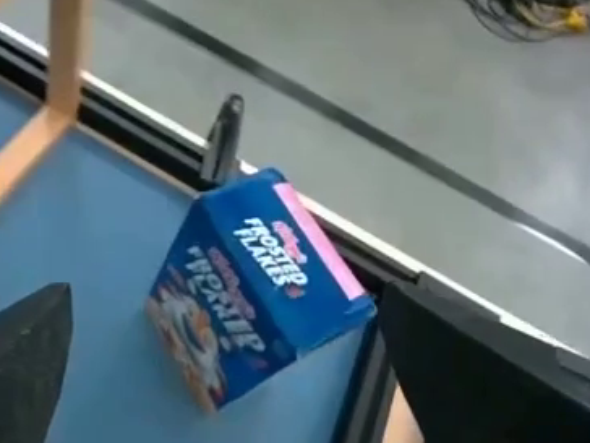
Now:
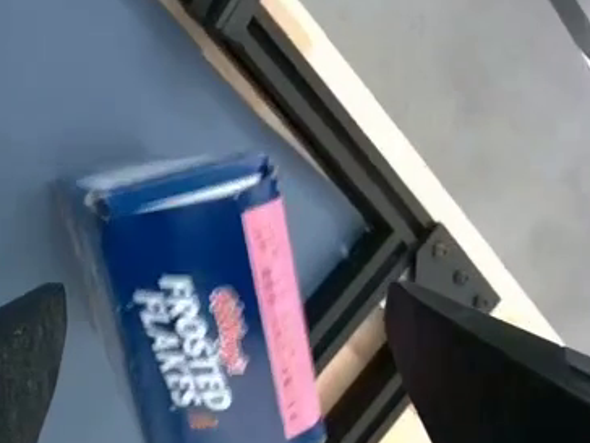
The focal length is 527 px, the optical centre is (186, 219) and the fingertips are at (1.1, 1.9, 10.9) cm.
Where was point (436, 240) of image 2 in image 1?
[423, 284]
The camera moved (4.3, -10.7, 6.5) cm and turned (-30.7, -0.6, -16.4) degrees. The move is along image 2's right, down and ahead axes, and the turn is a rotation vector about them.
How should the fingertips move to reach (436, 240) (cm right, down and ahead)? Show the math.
In image 1: (423, 284)
Lens distortion: small
With the camera's turn undone = (423, 284) rotated by (30.7, 0.6, 16.4) degrees = (453, 65)
Shift in y = 65 - 240 = -175 px
Pixels from centre = 65 - 219 = -154 px
Depth = (focal length * move down - pixels from centre * move ahead) / shift = (527 * (-10.7) - (-154) * 6.5) / (-175) = (-5638.9 - (-1001)) / (-175) = -4637.9 / (-175) = 26.5 cm
Right of the camera = (x - centre x) * depth / focal length = (436 - 186) * 26.5 / 527 = 12.6 cm
Down from the camera = (y - centre y) * depth / focal length = (240 - 219) * 26.5 / 527 = 1.1 cm
From the fingertips = (right, down, depth) - fingertips = (12.6, 1.1, 26.5) - (1.1, 1.9, 10.9) = (11.5, -0.8, 15.6) cm
Between the fingers? no
